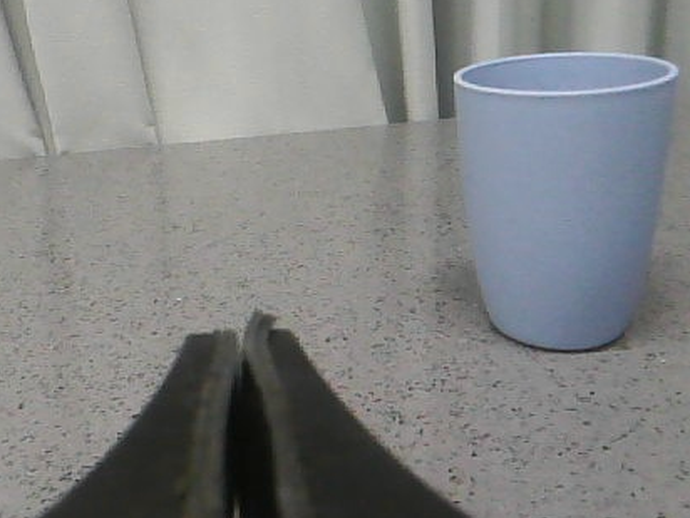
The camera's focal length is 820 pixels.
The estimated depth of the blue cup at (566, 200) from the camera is 0.293 meters.
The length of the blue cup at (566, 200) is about 0.123 meters.
